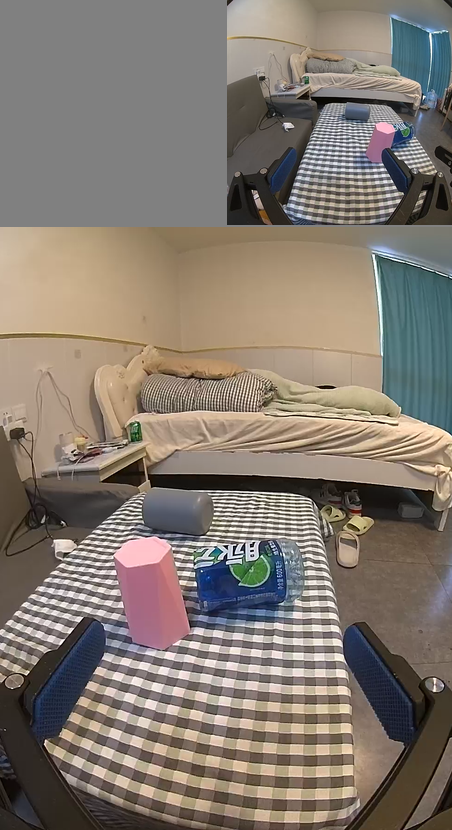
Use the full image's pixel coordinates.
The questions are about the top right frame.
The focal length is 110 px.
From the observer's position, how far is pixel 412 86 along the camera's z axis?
1375 millimetres

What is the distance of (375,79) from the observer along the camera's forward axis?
1456 millimetres

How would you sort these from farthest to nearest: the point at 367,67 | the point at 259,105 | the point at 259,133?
the point at 367,67
the point at 259,105
the point at 259,133

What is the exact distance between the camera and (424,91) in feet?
9.059

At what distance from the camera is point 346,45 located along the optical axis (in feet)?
8.417

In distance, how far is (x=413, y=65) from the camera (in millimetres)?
2510

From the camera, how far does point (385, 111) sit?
1.811 feet

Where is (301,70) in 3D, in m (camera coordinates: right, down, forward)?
(-0.622, -0.690, 1.580)

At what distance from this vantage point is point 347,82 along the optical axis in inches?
59.91

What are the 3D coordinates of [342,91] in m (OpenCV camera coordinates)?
(0.049, -0.306, 1.546)

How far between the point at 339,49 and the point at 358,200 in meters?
3.154

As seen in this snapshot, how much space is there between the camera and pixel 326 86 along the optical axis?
155.8cm

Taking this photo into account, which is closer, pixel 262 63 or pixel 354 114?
pixel 354 114

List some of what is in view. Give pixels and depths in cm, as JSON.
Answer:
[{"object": "checked table", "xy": [342, 173], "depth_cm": 22.5}, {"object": "grey cup", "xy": [357, 111], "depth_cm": 43.3}, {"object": "bed", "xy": [360, 81], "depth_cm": 149.5}, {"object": "pink hexagonal cup", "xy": [379, 142], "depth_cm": 23.3}, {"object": "grey sofa", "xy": [247, 135], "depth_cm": 60.1}]

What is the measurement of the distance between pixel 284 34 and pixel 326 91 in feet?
3.815

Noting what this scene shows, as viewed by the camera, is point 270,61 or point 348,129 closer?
point 348,129

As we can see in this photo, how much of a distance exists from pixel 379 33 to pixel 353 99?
2302 mm

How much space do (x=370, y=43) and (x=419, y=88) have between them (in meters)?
1.964
